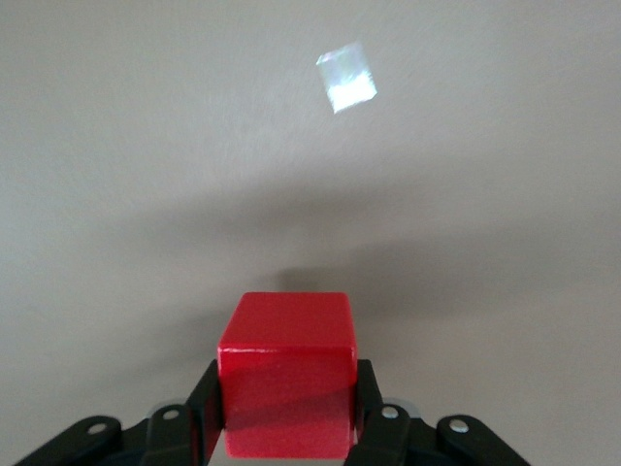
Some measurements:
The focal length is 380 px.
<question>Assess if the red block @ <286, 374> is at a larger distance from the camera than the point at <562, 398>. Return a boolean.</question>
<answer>False</answer>
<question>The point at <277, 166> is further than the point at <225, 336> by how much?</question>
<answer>7 centimeters</answer>
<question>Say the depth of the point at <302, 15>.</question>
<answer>19 centimeters</answer>
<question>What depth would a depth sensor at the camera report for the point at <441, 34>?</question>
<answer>20 centimeters</answer>
